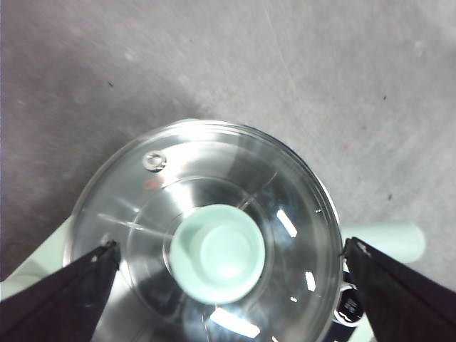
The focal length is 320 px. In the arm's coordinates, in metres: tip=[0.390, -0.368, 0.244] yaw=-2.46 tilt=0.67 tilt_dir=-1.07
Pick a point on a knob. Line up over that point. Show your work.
Knob: at (216, 252)
Spot straight below the gripper: (228, 252)
Offset right in the picture ≈ -0.005 m
Offset up in the picture ≈ 0.000 m
Picture right, in the arm's axes = (cos(yaw), sin(yaw)) = (cos(-2.46), sin(-2.46)) = (-0.777, -0.630)
Picture up, in the arm's axes = (-sin(yaw), cos(yaw)) = (0.630, -0.777)
Move = offset right × picture right + offset up × picture up = -0.005 × (-0.777, -0.630) + 0.000 × (0.630, -0.777) = (0.004, 0.003) m
Goal = tip + move = (0.390, -0.368) + (0.004, 0.003) = (0.394, -0.365) m
Distance to move = √(0.004² + 0.003²) = 0.005 m
Lined up before moving (within 0.02 m)? 0.005 < 0.02, so yes
